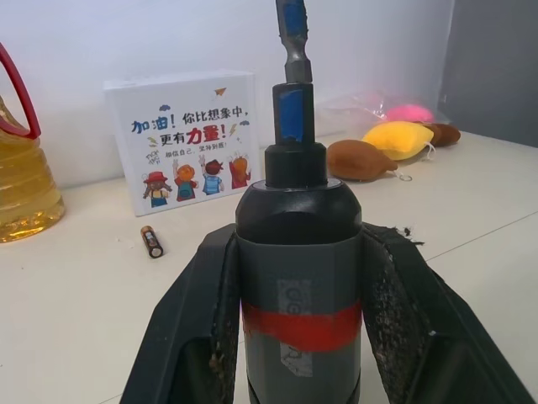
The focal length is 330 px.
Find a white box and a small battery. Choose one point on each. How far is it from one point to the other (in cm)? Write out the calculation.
White box: pixel (178, 121), depth: about 37.7 cm
Small battery: pixel (155, 252), depth: about 32.0 cm
Difference in the image plane: about 14.1 cm
Depth difference = 37.7 - 32.0 = 5.7 cm
Straight-line distance = sqrt(difference in the image plane^2 + depth difference^2) = sqrt(14.1^2 + 5.7^2) = 15.2 cm
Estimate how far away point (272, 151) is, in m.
0.085
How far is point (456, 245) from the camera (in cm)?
31.1
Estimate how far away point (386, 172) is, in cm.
48.2
